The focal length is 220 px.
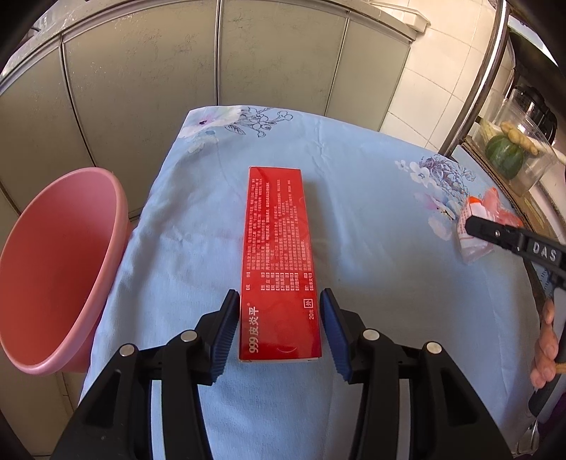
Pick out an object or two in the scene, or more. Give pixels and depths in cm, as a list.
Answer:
- red box (279, 261): 12.0 cm

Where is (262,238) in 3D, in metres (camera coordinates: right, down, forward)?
(-0.011, -0.001, 0.126)

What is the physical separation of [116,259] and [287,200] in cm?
12.5

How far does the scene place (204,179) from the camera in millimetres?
176

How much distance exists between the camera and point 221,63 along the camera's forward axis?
406 mm

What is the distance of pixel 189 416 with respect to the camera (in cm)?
4.1

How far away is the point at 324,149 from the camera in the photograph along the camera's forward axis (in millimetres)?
229

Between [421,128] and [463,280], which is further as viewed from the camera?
[421,128]

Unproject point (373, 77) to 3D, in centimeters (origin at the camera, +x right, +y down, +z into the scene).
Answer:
(35.3, -62.9, 61.3)

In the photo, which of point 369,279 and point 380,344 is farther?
point 369,279

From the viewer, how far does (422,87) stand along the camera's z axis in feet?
1.911

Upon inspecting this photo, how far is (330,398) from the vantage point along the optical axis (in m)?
0.098

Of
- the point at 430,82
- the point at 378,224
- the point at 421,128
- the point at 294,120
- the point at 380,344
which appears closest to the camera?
the point at 380,344

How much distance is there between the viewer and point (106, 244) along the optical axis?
0.798 ft

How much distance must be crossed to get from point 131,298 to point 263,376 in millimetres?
91

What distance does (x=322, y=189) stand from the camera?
0.626 feet

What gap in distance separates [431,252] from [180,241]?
0.213 meters

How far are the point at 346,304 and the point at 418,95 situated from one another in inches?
37.96
